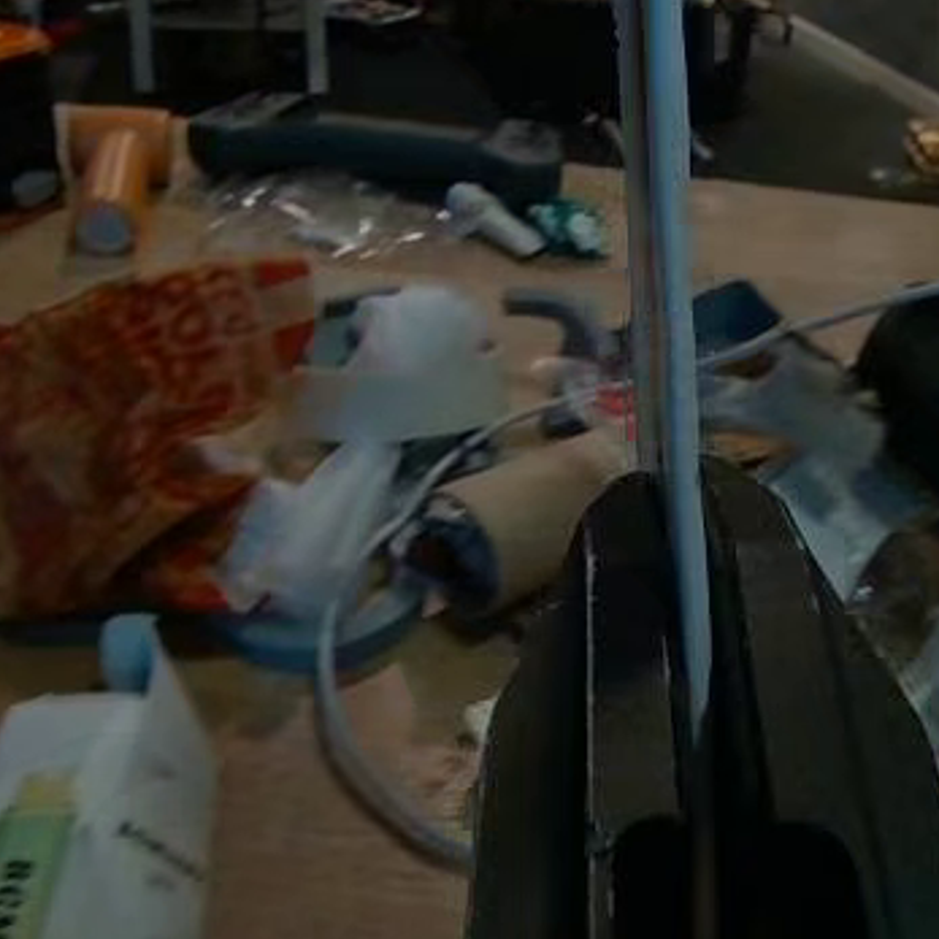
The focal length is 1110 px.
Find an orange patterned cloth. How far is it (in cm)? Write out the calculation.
Position in the image: (39, 455)
Edges: (65, 303), (85, 608)
Apparent size = √((85 - 65)² + (608 - 303)²) = 306 px
Actual size ≈ 8.5 cm
Depth = focal length · actual size / apparent size = 1110 · 8.5 / 306 = 30.8 cm
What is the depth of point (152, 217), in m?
0.561
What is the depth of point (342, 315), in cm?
39.8
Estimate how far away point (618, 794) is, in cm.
6.5
